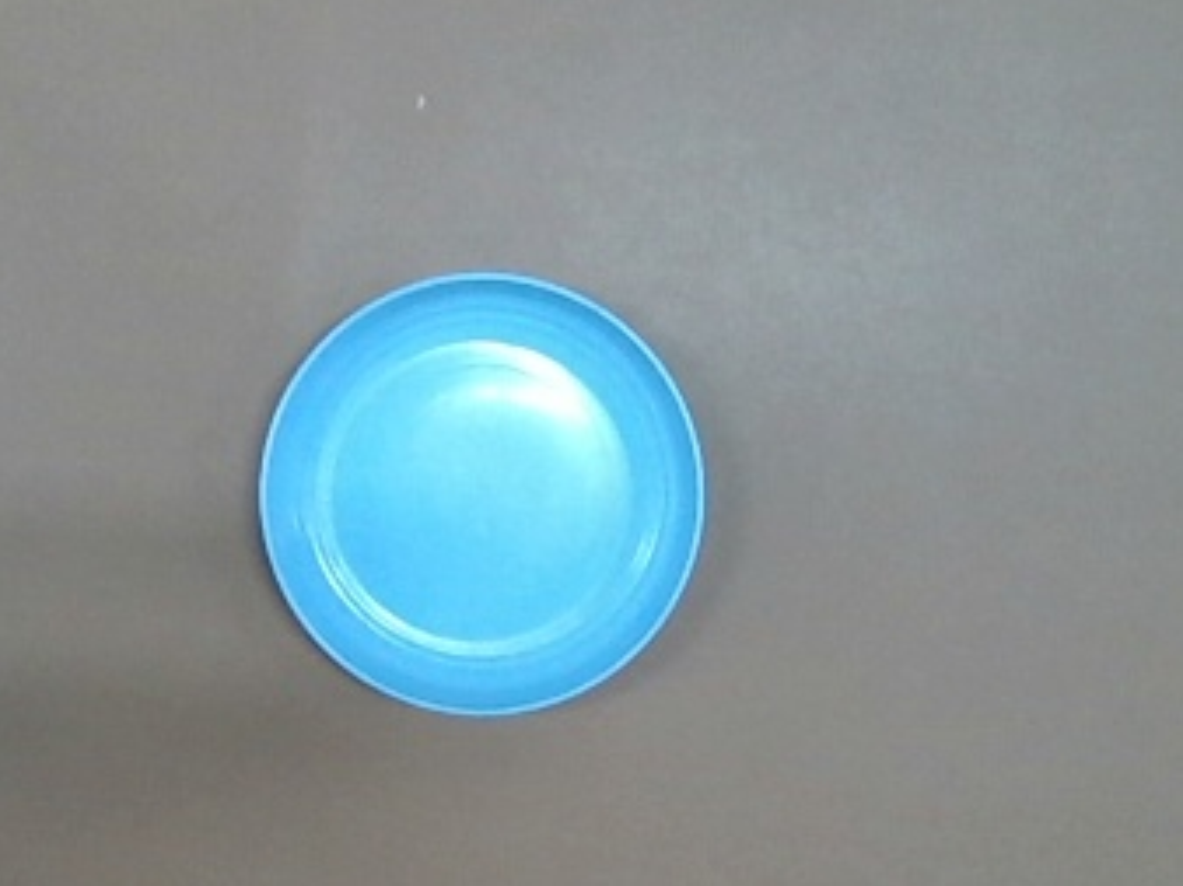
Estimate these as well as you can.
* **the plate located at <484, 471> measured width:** 19.6 cm
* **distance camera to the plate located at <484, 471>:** 61.5 cm
